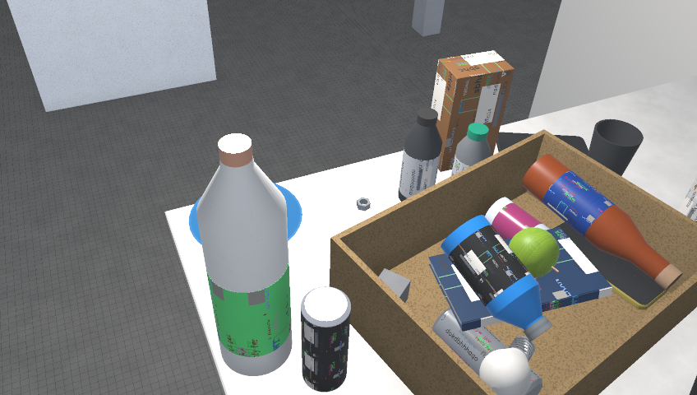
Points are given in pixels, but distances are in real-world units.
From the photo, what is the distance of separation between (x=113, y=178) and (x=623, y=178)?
1610mm

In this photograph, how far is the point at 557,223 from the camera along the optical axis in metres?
0.930

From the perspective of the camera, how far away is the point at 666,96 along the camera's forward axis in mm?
1229

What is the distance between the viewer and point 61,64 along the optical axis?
2.137 m

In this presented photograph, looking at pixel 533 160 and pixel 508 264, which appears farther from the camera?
pixel 533 160

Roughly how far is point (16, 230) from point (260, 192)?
1512 mm

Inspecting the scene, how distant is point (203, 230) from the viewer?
57.5 centimetres

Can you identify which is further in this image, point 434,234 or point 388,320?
point 434,234

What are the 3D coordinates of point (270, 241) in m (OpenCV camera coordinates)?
(-0.075, 0.042, 0.581)

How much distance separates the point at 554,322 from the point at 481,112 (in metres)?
0.350

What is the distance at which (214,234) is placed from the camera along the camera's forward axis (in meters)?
0.565

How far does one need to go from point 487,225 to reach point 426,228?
0.546 feet

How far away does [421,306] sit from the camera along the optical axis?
79.9 centimetres

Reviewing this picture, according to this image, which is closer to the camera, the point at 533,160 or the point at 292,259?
the point at 292,259

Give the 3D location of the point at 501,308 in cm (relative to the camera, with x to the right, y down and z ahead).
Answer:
(16.6, 12.0, 65.1)

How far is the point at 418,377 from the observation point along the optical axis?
679 millimetres

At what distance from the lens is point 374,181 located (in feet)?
3.257
